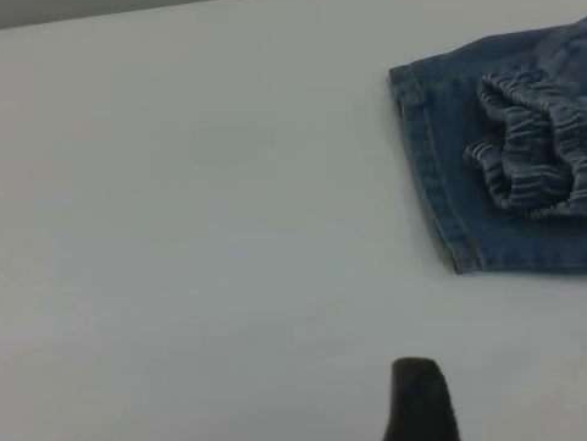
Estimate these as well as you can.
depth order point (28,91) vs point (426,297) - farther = point (28,91)
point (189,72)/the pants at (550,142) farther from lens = point (189,72)
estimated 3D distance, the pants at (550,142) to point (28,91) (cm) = 43
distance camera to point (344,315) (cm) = 50
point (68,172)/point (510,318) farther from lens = point (68,172)
